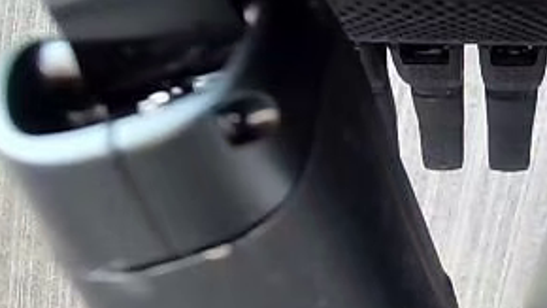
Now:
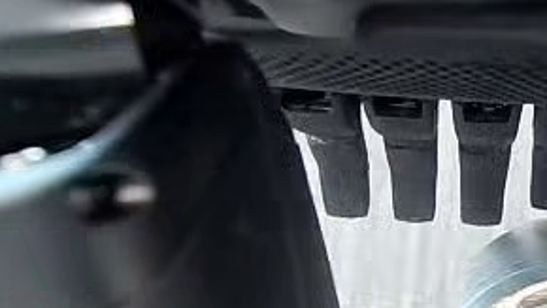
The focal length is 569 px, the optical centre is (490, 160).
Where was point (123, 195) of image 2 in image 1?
moved
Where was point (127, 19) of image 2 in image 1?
moved
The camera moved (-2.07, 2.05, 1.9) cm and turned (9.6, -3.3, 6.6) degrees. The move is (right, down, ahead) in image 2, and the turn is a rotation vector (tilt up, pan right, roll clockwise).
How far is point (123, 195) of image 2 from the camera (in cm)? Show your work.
Match in image 1: it moved, so can't triangulate
Estimated depth ≈ 4.6 cm
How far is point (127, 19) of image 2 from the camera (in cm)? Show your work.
Match in image 1: it moved, so can't triangulate
Estimated depth ≈ 5.2 cm
